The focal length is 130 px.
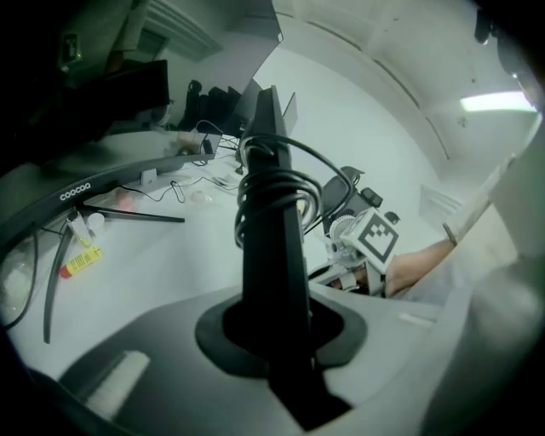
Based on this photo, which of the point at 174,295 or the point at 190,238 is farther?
the point at 190,238

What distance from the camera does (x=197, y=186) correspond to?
35.2 cm

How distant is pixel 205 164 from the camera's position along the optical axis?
1.588 feet

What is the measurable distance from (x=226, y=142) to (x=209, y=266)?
2.979ft

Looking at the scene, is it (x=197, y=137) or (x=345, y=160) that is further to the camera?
(x=345, y=160)

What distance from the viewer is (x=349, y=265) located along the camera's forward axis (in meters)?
0.15

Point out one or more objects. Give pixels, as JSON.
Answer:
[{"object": "black cable", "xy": [276, 183]}]

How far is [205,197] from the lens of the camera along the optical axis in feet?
1.10

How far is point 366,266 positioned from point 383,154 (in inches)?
94.55

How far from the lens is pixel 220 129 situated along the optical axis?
10.42 inches

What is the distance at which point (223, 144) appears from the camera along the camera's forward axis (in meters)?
0.78

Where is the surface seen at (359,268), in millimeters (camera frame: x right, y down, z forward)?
(109, 66, 141)

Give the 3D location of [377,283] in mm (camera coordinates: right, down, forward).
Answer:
(128, 82, 125)

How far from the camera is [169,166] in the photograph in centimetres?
28.6

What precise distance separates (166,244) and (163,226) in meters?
0.04

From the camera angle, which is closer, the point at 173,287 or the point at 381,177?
the point at 173,287

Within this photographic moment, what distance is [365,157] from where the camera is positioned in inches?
65.36

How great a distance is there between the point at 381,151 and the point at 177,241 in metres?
2.57
